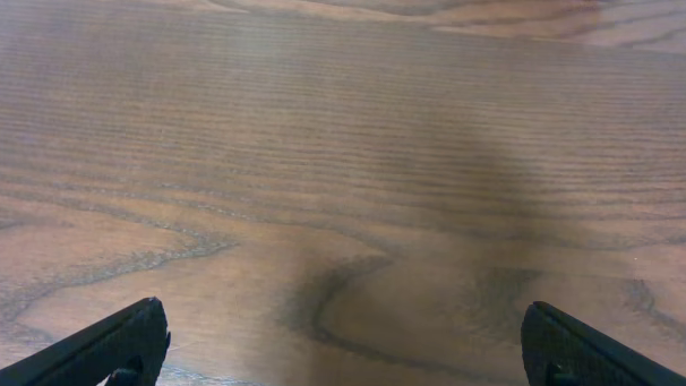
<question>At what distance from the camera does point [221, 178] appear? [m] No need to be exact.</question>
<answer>About 0.21 m.</answer>
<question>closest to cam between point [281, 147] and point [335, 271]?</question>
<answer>Point [335, 271].</answer>
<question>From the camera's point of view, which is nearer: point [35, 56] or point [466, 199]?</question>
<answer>Point [466, 199].</answer>
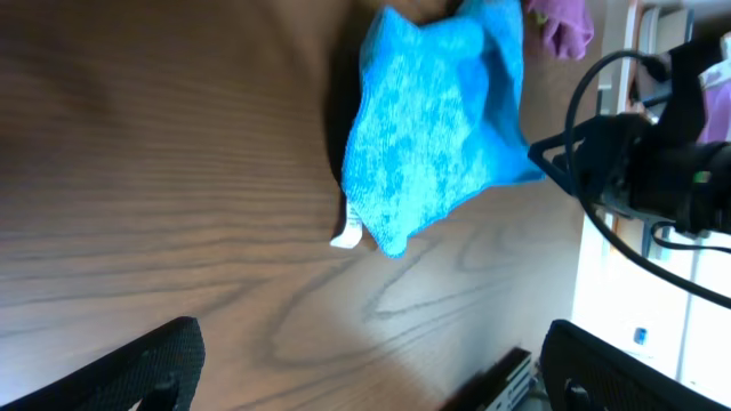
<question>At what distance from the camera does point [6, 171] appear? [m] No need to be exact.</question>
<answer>About 0.13 m.</answer>
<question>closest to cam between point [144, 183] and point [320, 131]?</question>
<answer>Point [144, 183].</answer>
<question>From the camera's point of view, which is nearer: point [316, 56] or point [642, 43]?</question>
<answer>Point [316, 56].</answer>
